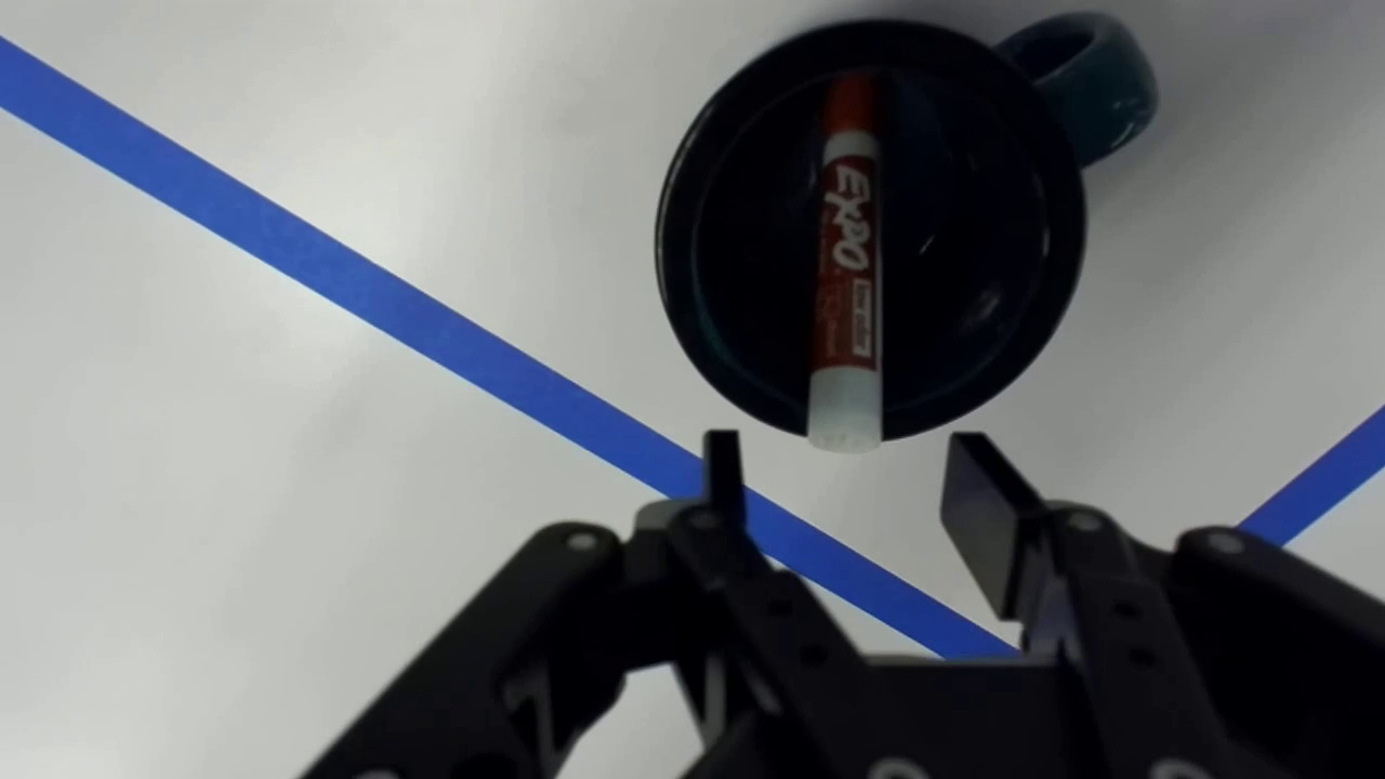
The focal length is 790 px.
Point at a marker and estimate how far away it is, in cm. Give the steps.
Location: (851, 239)
Endpoints: (817, 262), (880, 262)
Apparent span = 880 - 817 = 63 px
Real span ≈ 1.6 cm
Distance from the camera = focal length * real span / apparent span = 790 * 1.6 / 63 = 20.1 cm
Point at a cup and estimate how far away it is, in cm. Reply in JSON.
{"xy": [1065, 206], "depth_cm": 18.3}
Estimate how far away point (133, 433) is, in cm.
32.7
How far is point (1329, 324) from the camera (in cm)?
28.7
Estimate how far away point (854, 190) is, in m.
0.206
